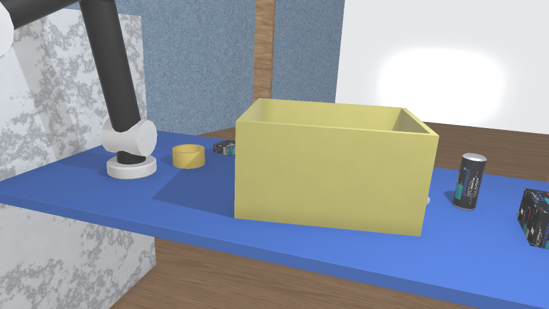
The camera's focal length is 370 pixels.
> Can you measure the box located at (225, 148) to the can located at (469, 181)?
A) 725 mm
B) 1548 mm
A) 725 mm
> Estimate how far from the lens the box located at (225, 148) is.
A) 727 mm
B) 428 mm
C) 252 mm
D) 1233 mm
D) 1233 mm
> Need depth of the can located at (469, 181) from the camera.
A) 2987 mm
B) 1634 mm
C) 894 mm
C) 894 mm
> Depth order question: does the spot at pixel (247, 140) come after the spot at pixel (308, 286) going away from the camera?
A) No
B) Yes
A) No
